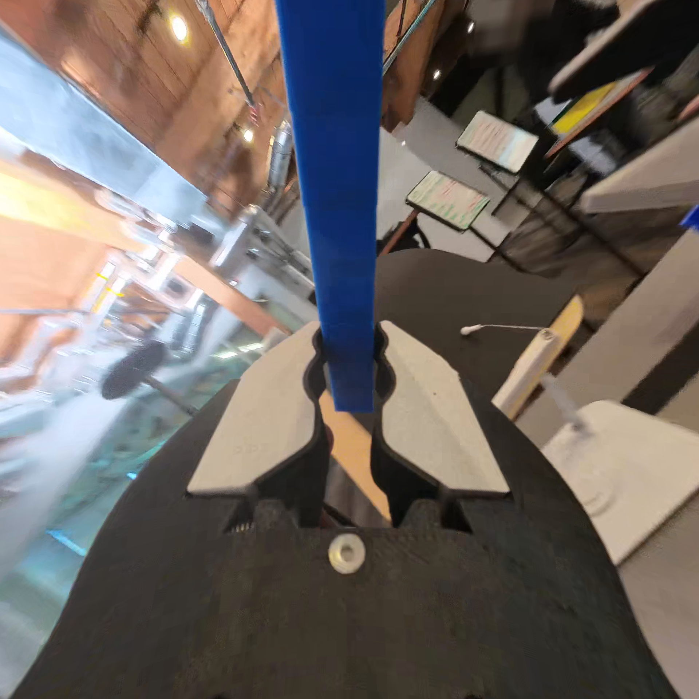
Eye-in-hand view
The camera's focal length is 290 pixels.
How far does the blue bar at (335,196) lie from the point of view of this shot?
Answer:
It's about 7 centimetres away.
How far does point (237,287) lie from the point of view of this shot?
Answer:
It's about 400 centimetres away.
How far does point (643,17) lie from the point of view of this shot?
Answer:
It's about 7 centimetres away.
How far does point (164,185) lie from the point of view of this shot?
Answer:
It's about 192 centimetres away.
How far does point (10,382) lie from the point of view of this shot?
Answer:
It's about 260 centimetres away.
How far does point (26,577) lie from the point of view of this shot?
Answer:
It's about 350 centimetres away.
